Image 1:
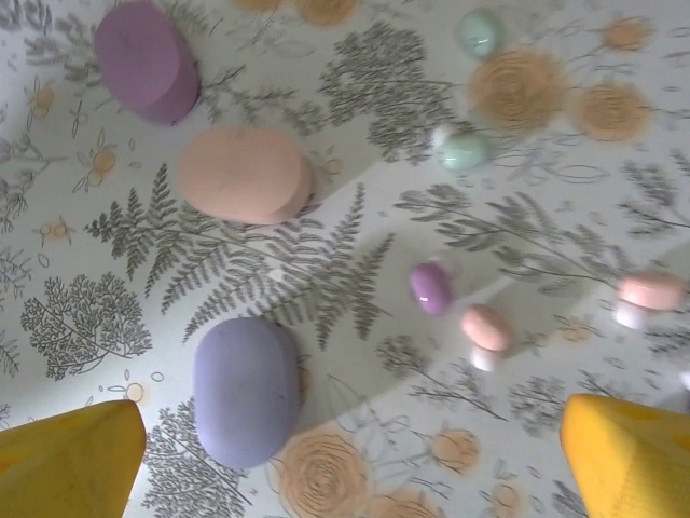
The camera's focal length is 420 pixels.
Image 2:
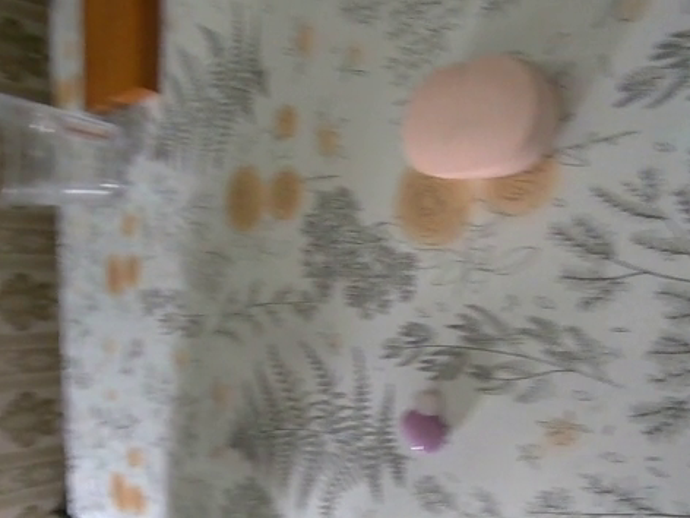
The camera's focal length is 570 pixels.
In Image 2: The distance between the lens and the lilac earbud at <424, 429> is 25 centimetres.
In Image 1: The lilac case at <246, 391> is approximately 4 centimetres in width.
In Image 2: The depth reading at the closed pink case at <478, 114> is 20 centimetres.
